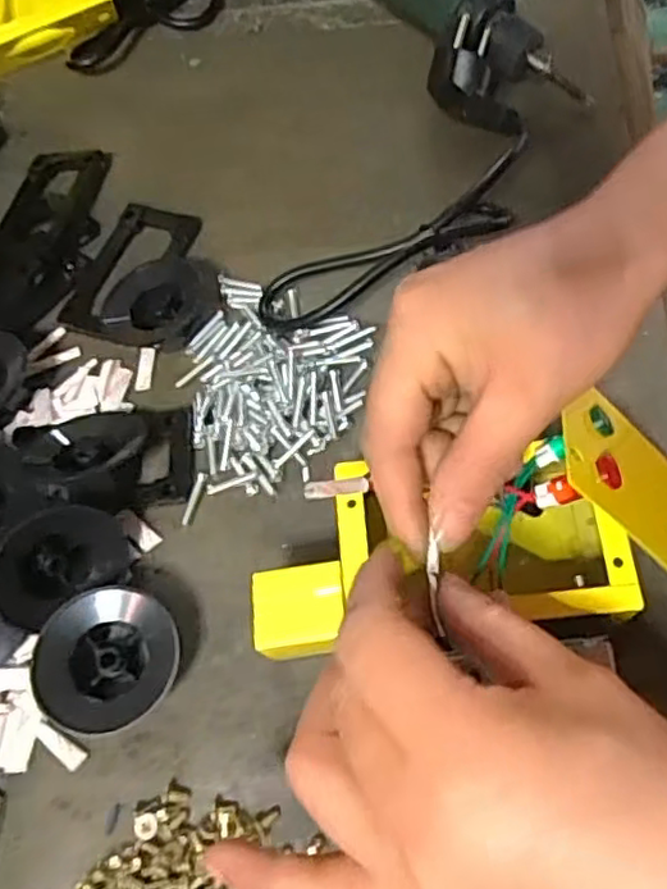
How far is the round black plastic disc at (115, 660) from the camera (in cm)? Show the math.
Opposite edges: (31, 660), (181, 660)
True span ≈ 5.5 cm
Span in the image = 181 - 31 = 150 px
Focal length ≈ 770 px
Depth = focal length · true span / span in the image = 770 · 5.5 / 150 = 28.2 cm
